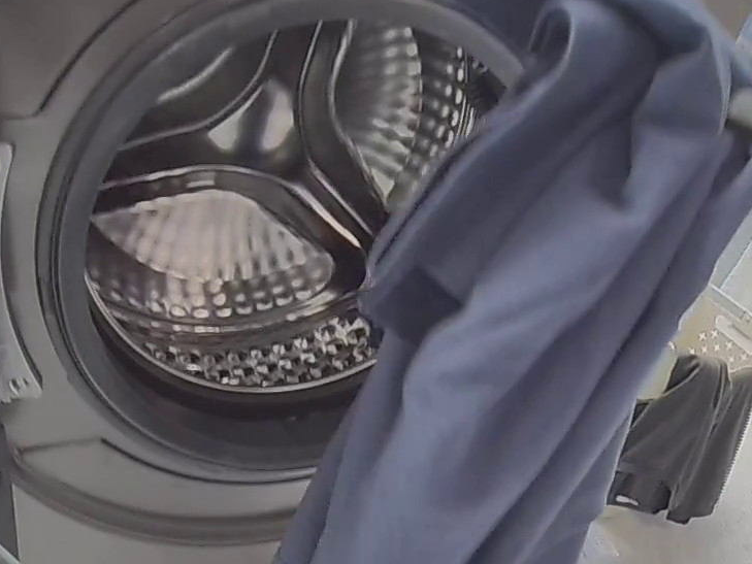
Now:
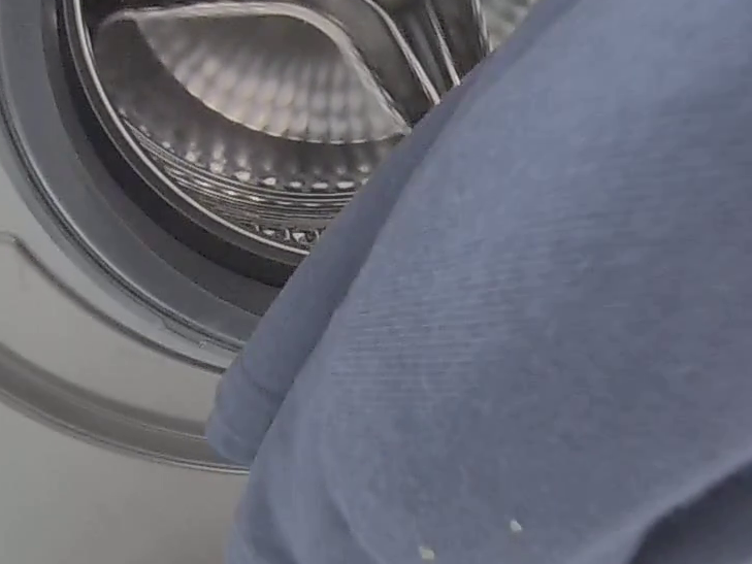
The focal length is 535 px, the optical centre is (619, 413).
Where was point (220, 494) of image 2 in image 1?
[243, 558]
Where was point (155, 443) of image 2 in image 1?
[197, 533]
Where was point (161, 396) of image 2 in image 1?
[197, 503]
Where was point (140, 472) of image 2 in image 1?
[190, 554]
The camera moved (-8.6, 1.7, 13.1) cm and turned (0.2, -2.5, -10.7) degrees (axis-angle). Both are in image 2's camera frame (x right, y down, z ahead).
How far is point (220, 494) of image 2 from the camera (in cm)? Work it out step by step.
Match in image 1: (243, 558)
Lens distortion: too large to triangulate
Depth by eye ≈ 24.0 cm
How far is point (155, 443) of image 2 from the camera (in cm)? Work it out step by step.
Match in image 1: (197, 533)
Lens distortion: too large to triangulate
Depth by eye ≈ 19.8 cm
